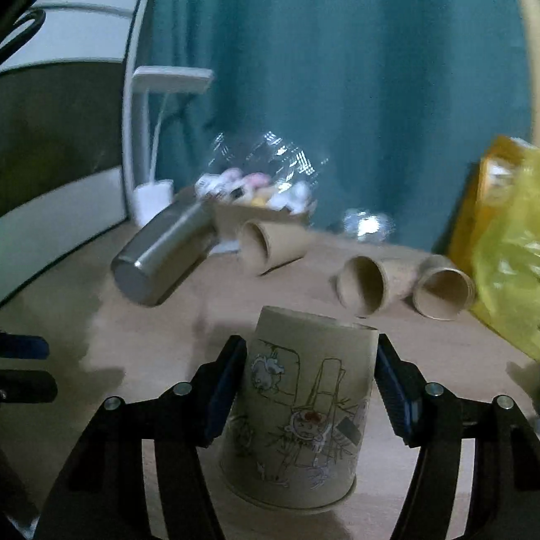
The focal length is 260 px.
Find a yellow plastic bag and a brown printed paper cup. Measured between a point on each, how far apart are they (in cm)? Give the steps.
Yellow plastic bag: at (524, 271), depth ≈ 24.9 cm
Brown printed paper cup: at (268, 244), depth ≈ 31.2 cm
Offset in the image plane ≈ 33.7 cm
Depth offset = 31.2 − 24.9 = 6.3 cm
Straight-line distance = √(offset in the image plane² + depth offset²) = √(33.7² + 6.3²) = 34.3 cm
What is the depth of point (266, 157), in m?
0.425
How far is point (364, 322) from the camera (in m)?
0.284
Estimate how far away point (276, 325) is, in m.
0.091
